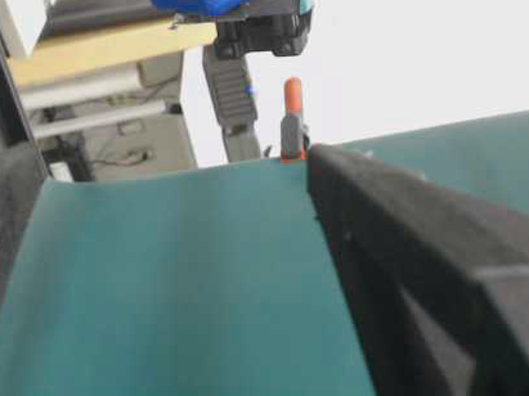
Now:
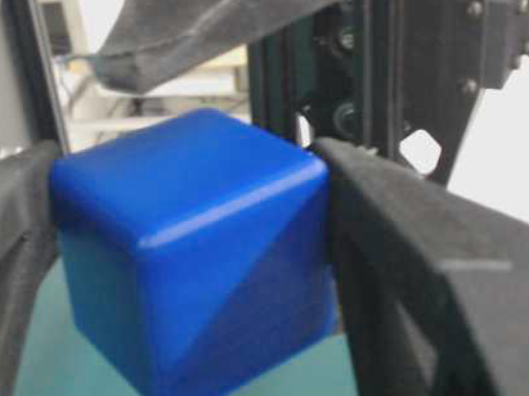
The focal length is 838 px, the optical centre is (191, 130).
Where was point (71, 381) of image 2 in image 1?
[66, 281]
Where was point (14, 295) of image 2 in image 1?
on the gripper
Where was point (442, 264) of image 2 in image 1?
on the gripper
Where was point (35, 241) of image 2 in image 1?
on the gripper
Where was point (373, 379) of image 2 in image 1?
on the gripper
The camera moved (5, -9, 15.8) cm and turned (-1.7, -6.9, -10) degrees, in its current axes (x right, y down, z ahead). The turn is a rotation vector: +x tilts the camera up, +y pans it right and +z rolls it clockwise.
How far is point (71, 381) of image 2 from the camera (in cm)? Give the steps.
In image 1: (66, 281)
Lens distortion: small
Corrected for the turn = (66, 281) rotated by (1.7, 6.9, 10) degrees = (146, 239)
Shift in y = 239 - 381 = -142 px
Pixels from centre = 239 - 130 = 109 px
Depth = (focal length · move down - pixels from centre · move ahead) / shift = (838 · (-9) - 109 · 15.8) / (-142) = (-7542 - 1722.2) / (-142) = -9264.2 / (-142) = 65.2 cm
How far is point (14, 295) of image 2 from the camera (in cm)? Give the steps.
In image 1: it moves with the camera, so can't triangulate
Depth by eye ≈ 13.3 cm
